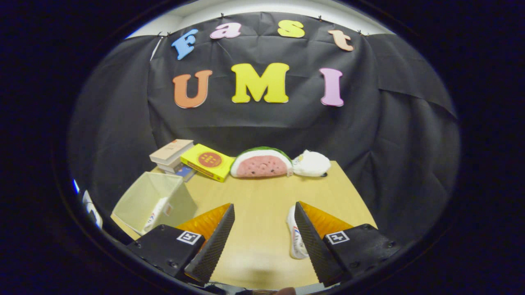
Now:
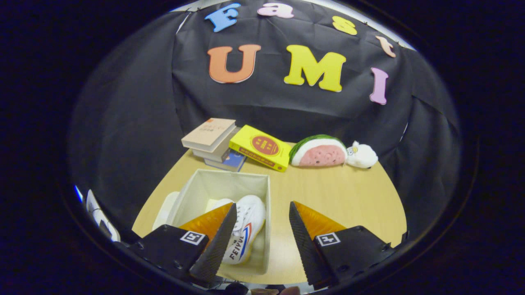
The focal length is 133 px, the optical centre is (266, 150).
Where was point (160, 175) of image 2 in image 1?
hidden
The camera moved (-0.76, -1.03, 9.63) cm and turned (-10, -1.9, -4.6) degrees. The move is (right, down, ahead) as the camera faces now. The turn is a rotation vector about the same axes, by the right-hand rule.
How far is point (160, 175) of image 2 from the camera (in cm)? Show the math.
Same point in image 1: hidden, so can't triangulate
Depth by eye: about 73.5 cm
